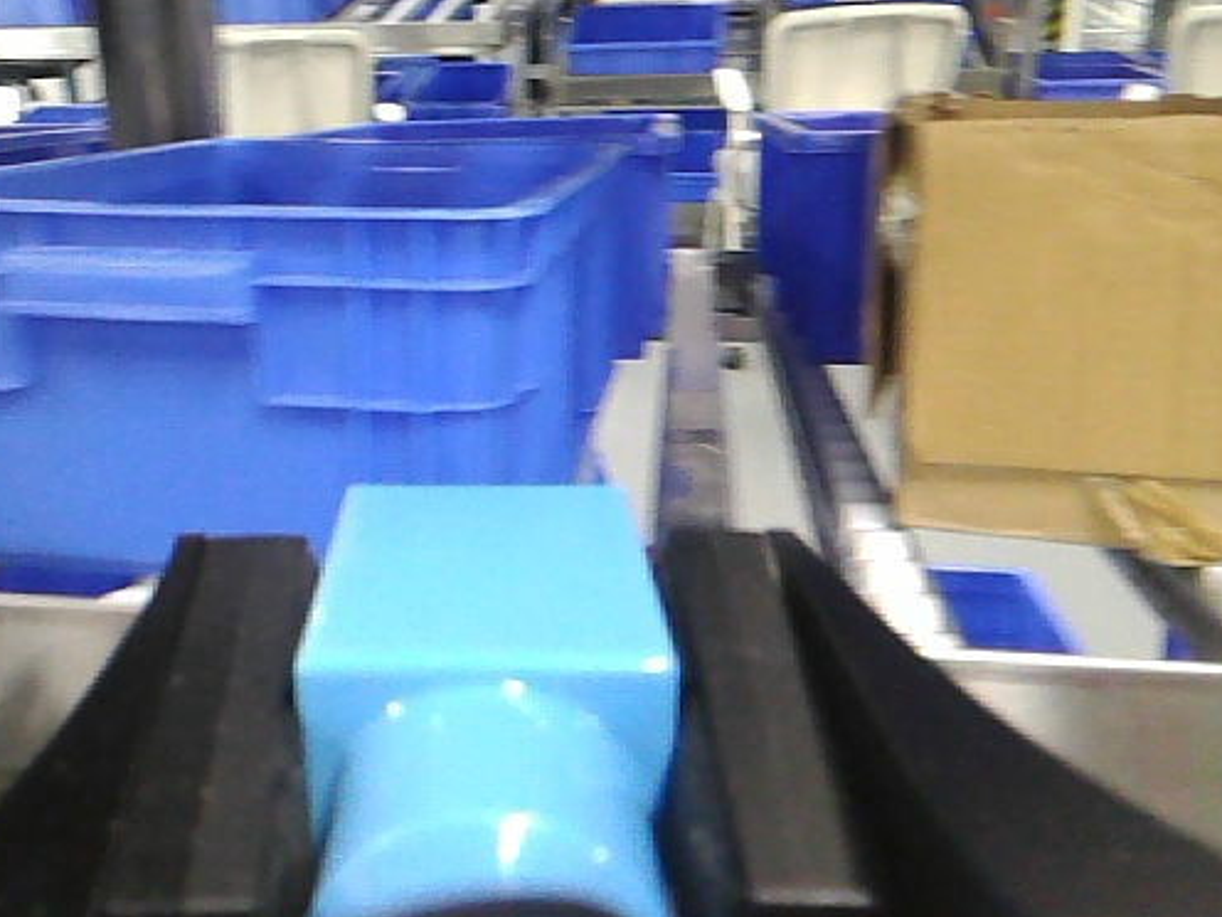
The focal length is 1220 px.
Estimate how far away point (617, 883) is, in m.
0.081
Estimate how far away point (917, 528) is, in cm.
58.0
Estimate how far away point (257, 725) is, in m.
0.085
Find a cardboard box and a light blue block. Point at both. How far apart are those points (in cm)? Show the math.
Cardboard box: pixel (1075, 311), depth ≈ 49.6 cm
Light blue block: pixel (489, 664), depth ≈ 9.1 cm
Difference across the image ≈ 23.8 cm
Depth difference = 49.6 - 9.1 = 40.5 cm
Total distance = √(difference across the image² + depth difference²) = √(23.8² + 40.5²) = 47.0 cm
